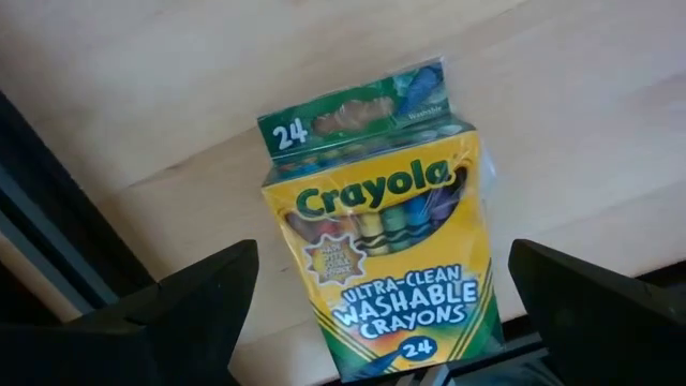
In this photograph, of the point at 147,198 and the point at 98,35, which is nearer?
the point at 98,35

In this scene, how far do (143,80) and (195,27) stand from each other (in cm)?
3.0

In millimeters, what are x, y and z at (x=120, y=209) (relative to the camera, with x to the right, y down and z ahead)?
(-100, 6, 153)

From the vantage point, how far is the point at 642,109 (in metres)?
0.140

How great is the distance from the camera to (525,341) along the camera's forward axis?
0.184 metres

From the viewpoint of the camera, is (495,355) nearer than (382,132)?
No

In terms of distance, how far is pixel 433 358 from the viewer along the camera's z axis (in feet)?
0.481

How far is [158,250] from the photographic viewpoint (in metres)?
0.163

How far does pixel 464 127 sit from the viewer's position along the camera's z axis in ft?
0.384

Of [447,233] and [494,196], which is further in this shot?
[494,196]

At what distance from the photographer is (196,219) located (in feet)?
0.513

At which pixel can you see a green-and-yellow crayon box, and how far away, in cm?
[387, 247], 12.7 cm

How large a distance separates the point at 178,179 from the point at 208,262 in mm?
77

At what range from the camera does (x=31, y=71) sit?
12.8cm

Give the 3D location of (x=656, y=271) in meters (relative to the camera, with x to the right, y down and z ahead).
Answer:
(0.159, 0.039, 0.176)

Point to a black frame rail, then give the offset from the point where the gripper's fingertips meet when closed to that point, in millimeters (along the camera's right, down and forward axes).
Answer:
(64,247), offset (-126, 2, 32)

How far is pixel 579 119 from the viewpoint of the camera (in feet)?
0.462

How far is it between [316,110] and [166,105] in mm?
59

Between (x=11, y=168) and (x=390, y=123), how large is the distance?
0.145m
